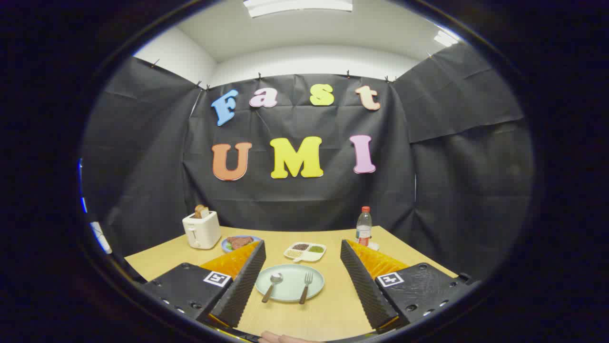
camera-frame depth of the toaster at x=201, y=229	46.4 cm
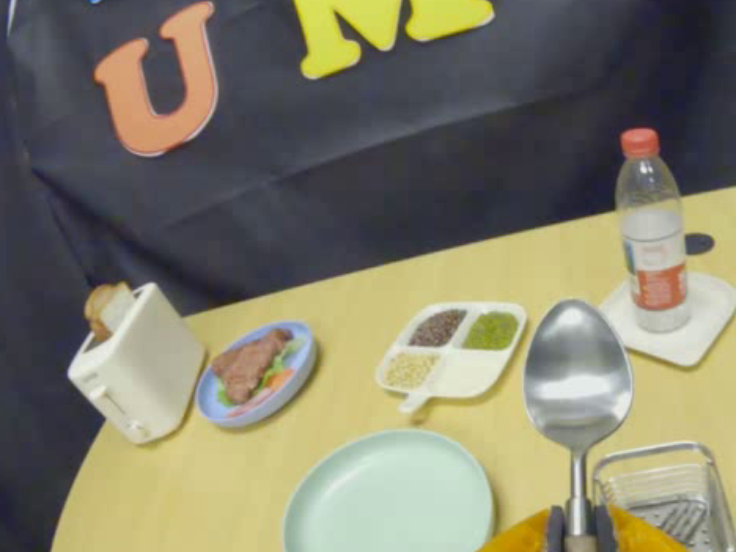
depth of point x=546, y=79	76.3 cm
